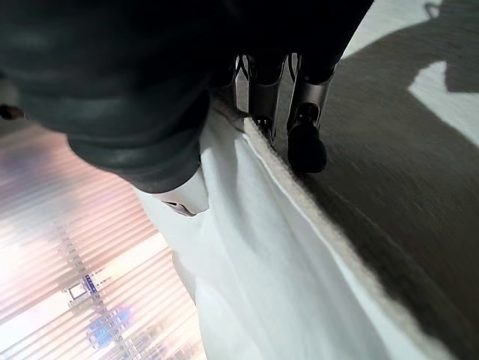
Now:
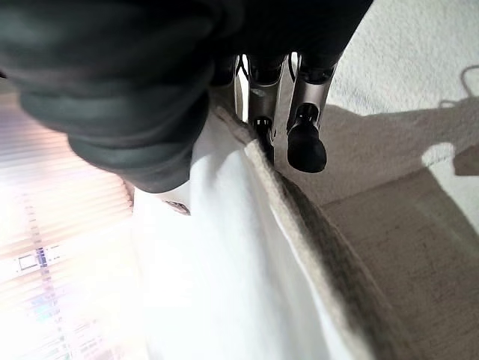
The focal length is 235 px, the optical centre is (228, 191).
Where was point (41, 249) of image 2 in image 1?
[87, 276]
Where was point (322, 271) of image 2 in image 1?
moved
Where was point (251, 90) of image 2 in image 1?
on the gripper
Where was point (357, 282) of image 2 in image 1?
on the gripper
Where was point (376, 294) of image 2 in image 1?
on the gripper
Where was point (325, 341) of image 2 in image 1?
on the gripper
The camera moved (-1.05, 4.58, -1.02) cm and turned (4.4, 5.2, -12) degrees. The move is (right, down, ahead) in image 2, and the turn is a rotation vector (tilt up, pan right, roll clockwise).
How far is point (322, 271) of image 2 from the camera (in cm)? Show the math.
Same point in image 1: it moved, so can't triangulate
Depth ≈ 7.4 cm
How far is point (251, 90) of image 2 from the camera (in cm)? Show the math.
Same point in image 1: it moves with the camera, so can't triangulate
Depth ≈ 13.9 cm
